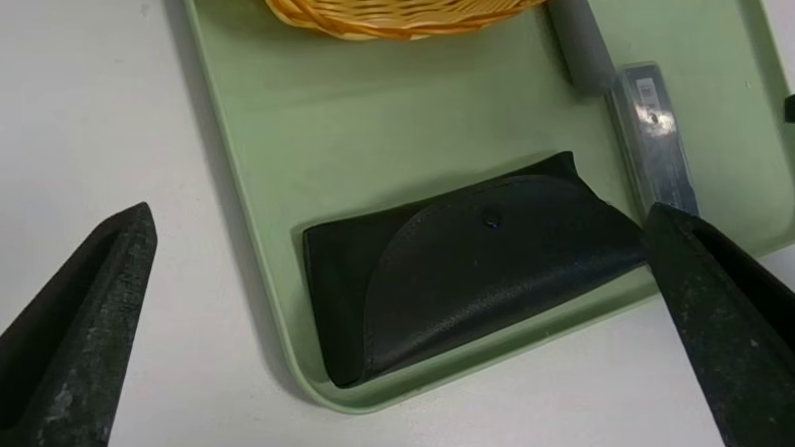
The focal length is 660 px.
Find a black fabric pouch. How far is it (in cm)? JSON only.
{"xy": [439, 269], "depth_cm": 28.4}
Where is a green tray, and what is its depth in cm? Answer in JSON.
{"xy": [371, 125], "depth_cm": 32.2}
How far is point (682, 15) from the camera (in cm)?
41.3
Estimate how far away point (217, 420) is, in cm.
28.0
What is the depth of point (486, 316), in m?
0.288
